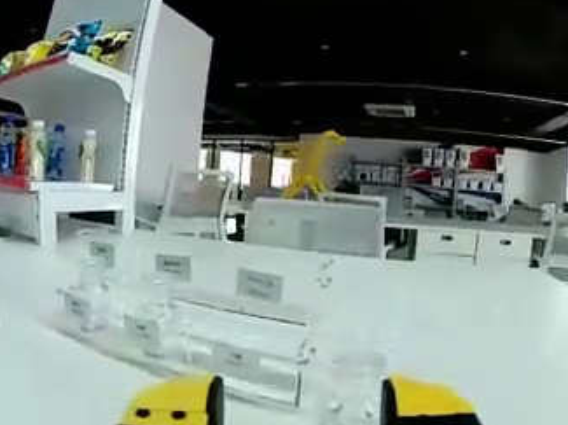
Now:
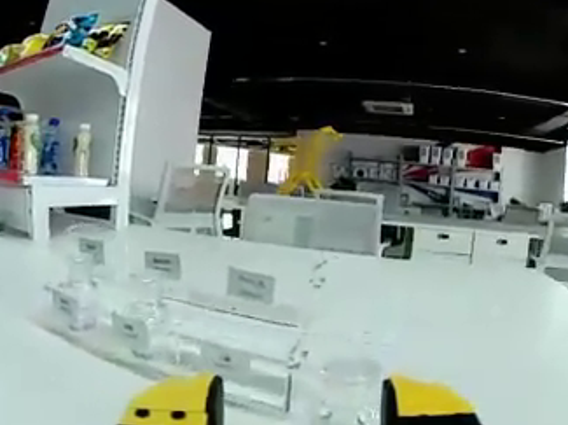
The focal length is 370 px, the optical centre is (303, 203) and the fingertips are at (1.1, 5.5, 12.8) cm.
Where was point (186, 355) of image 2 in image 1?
[197, 355]
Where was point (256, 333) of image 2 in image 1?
[265, 332]
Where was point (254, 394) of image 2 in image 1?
[264, 391]
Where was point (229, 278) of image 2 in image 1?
[238, 279]
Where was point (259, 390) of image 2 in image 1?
[269, 387]
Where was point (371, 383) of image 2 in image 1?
[376, 376]
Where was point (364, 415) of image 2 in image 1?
[371, 406]
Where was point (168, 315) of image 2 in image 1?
[179, 316]
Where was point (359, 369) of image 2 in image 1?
[366, 360]
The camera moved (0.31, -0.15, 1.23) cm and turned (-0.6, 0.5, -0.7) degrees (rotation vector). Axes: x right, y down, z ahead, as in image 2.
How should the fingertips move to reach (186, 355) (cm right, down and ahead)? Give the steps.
Match in image 1: (197, 355)
Lens distortion: too large to triangulate
Depth ≈ 32.0 cm
Right of the camera ≈ -11.2 cm
Down from the camera ≈ 14.6 cm
Offset = (right, down, depth) − fingertips = (-11.2, 14.6, 32.0) − (1.1, 5.5, 12.8) = (-12.3, 9.1, 19.2) cm
Is that point where the fingertips would close? no
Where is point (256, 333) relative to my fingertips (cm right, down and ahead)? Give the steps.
Match in image 1: (265, 332)
Lens distortion: small
With the camera's turn undone = (265, 332) rotated by (0.6, -0.5, 0.7) degrees = (260, 327)
Parallax in y = 327 − 333 = -6 px, too small to triangulate
Depth ≈ 32.3 cm
Right of the camera ≈ -4.3 cm
Down from the camera ≈ 12.0 cm
Offset = (right, down, depth) − fingertips = (-4.3, 12.0, 32.3) − (1.1, 5.5, 12.8) = (-5.4, 6.5, 19.5) cm
Is that point where the fingertips would close? no
